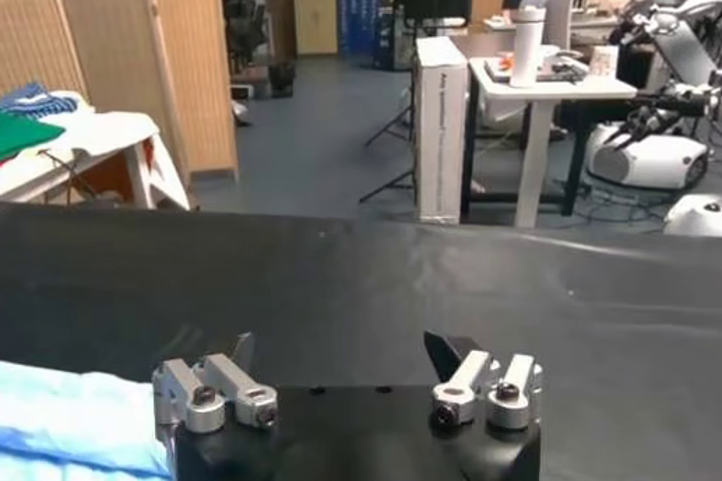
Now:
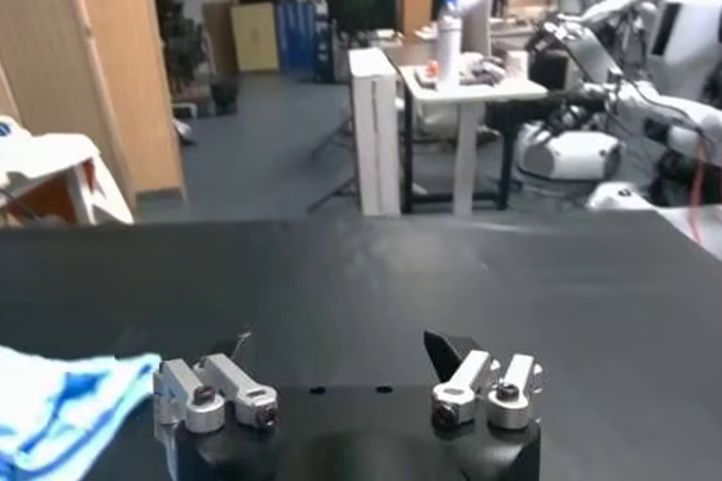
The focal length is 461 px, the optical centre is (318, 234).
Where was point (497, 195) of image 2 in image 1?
[563, 199]
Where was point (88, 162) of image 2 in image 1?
[148, 142]
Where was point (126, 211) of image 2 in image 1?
[181, 193]
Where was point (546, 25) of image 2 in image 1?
[635, 17]
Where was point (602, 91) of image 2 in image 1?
[701, 94]
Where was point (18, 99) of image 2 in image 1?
[86, 76]
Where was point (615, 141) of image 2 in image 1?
[702, 148]
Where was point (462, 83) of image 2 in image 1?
[540, 78]
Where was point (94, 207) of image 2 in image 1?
[151, 187]
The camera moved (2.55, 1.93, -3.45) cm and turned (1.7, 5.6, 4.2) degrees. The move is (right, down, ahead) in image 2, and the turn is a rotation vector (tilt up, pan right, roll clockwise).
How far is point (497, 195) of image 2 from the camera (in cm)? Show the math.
Match in image 1: (563, 199)
Lens distortion: small
Corrected for the turn = (563, 199) rotated by (-1.7, -5.6, -4.2) degrees = (505, 199)
Disparity in x = 505 - 497 = 8 px, too small to triangulate
Depth by eye ~ 241.5 cm
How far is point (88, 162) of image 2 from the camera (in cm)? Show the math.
Match in image 1: (148, 142)
Lens distortion: small
Corrected for the turn = (148, 142) rotated by (-1.7, -5.6, -4.2) degrees = (90, 167)
Disparity in y = 167 - 162 = 5 px, too small to triangulate
Depth by eye ~ 130.1 cm
